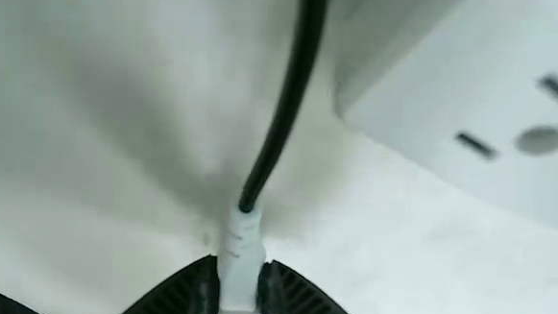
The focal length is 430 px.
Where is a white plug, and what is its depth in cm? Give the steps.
Pixel: (238, 252)
Edge pixels: (218, 262), (262, 266)
Span in the image = √((262 − 218)² + (266 − 262)²) = 44 px
Real span ≈ 1.2 cm
Depth = focal length × real span ÷ span in the image = 430 × 1.2 ÷ 44 = 11.7 cm
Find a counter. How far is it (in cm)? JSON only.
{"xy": [59, 105], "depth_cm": 9.6}
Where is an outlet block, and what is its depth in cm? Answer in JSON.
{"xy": [462, 105], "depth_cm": 5.7}
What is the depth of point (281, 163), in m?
0.100
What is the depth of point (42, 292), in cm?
18.8
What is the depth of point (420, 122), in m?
0.060
